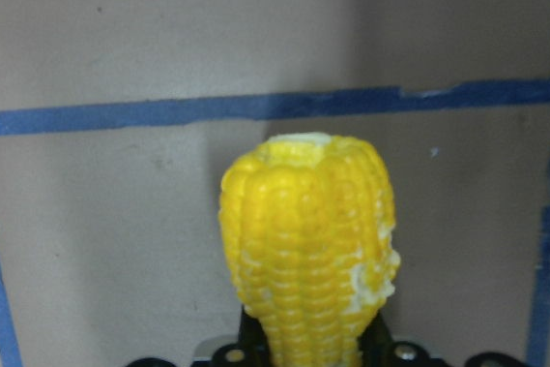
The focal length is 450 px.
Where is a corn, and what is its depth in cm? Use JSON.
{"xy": [308, 222], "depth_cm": 12.1}
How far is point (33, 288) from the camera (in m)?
0.220
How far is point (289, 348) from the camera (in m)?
0.129
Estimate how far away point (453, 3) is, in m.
0.184
